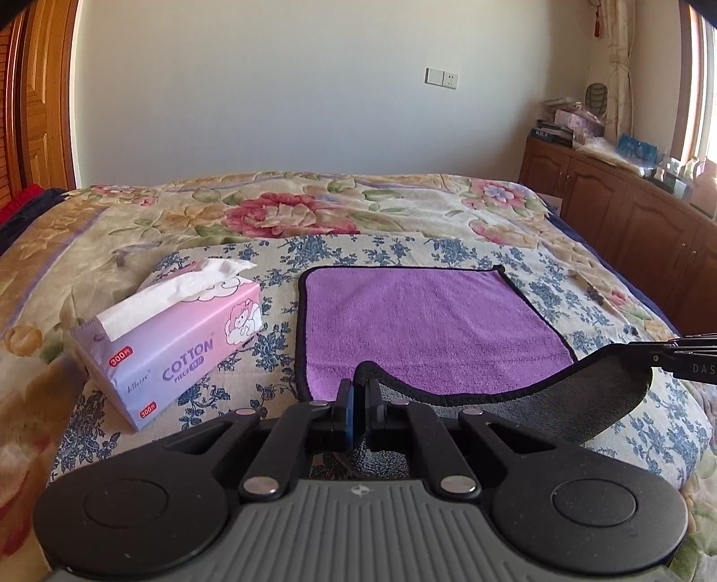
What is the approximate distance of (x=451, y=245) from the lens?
53.1 cm

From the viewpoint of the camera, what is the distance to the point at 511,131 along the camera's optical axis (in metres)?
1.56

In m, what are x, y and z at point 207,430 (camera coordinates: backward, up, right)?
(-0.080, -0.033, -0.042)

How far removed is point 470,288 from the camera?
1.386ft

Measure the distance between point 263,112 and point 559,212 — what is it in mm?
1528

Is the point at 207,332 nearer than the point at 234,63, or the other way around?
the point at 207,332

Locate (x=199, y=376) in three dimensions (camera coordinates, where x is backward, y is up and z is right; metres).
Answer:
(-0.245, -0.054, -0.132)

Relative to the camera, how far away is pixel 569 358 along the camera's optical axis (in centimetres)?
31.1

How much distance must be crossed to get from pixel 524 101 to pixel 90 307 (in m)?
2.07

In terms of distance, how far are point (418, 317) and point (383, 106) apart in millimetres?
1464

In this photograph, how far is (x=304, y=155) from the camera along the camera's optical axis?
150.1cm

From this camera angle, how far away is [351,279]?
409 mm

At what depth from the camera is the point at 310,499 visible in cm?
5.6

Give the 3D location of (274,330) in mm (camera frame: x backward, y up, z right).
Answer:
(-320, -20, -86)

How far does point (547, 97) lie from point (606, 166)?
0.71 metres

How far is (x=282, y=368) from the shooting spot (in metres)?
0.28

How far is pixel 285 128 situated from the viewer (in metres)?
1.40

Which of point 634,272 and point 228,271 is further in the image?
point 634,272

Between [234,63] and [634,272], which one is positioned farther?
[234,63]

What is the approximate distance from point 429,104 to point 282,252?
1437mm

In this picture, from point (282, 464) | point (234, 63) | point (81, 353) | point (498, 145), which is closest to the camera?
point (282, 464)

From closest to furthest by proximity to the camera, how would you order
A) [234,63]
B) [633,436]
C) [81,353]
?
[81,353]
[633,436]
[234,63]

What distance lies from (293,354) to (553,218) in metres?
0.90
